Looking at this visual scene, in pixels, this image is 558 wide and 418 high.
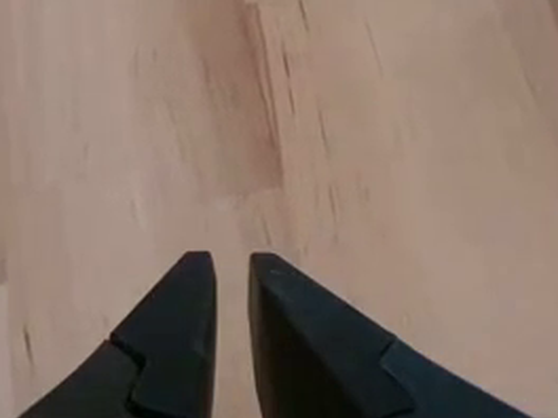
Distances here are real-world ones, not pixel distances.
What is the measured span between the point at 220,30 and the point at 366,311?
110 mm

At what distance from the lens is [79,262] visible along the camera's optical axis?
0.21 metres

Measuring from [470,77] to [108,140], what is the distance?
0.425 feet

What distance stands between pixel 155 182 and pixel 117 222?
19mm

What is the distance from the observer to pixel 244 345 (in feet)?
0.70

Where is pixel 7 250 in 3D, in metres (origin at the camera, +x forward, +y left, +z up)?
(0.211, 0.087, -0.013)

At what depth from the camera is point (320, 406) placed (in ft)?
0.25

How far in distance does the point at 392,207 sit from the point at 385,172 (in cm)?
1.3

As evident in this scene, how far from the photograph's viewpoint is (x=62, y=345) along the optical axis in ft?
0.67

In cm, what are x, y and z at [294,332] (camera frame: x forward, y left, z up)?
(8.4, -0.1, -1.5)

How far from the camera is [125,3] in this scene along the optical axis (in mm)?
245

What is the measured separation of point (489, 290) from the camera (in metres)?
0.23

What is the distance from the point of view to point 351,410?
69 mm

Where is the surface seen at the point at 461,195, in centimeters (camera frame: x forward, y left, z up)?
(23.8, -5.9, 0.5)

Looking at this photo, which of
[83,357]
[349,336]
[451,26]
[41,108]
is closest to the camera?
[349,336]

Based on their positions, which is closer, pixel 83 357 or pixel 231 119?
pixel 83 357

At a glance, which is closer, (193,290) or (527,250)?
(193,290)

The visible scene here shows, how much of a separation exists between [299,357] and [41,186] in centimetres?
15.9

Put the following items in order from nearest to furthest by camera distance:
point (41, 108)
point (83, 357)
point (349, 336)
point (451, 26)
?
point (349, 336)
point (83, 357)
point (41, 108)
point (451, 26)

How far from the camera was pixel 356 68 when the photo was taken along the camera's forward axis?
24.8 cm

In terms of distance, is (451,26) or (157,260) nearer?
(157,260)

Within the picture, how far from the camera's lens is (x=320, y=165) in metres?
0.23

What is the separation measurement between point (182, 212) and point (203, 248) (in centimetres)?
1.4
